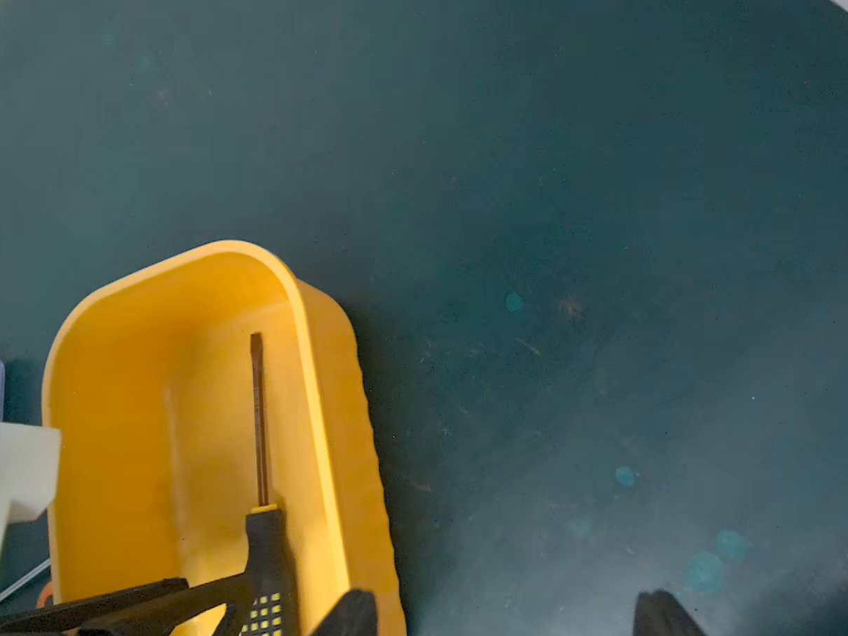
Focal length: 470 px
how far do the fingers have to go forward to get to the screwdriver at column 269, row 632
Around 10.7 cm to go.
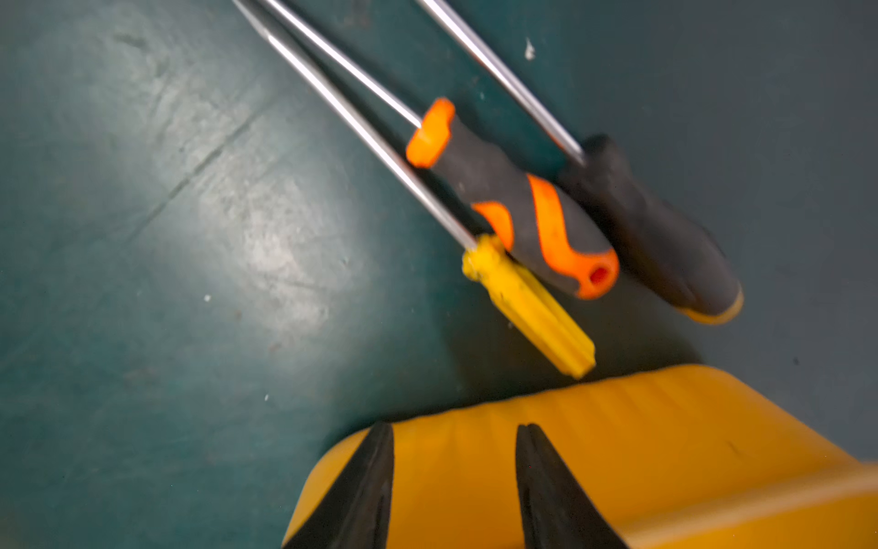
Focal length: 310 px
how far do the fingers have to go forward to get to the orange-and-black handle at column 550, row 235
Around 3.1 cm to go.
